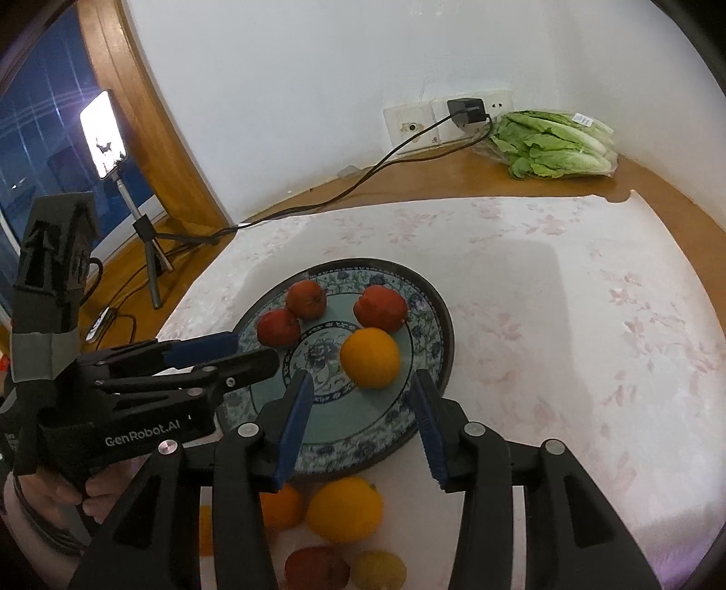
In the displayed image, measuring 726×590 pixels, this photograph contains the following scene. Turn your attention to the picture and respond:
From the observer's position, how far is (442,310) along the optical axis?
173 millimetres

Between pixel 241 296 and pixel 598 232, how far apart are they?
37.7cm

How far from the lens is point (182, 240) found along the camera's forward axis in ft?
1.471

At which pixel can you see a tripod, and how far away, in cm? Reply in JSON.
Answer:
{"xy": [144, 227], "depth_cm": 35.3}

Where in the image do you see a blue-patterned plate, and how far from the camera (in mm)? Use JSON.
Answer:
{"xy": [431, 327], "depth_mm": 176}

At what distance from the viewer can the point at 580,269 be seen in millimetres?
174

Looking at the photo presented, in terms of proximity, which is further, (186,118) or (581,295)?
(186,118)

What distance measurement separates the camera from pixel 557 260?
0.622 ft

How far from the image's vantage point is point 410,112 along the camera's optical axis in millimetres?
397

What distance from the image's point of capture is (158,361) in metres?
0.149

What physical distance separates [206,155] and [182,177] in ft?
0.187

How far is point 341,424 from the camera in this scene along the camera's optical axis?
156mm

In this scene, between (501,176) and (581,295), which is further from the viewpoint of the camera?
(501,176)

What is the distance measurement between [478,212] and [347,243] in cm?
14.4

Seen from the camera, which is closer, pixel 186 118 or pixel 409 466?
pixel 409 466

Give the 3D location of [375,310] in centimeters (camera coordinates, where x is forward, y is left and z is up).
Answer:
(17.7, -0.7, -0.3)

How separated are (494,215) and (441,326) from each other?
162 mm

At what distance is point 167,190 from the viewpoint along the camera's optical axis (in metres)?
0.380

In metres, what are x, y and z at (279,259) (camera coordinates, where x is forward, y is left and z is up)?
(0.318, 0.100, 0.055)
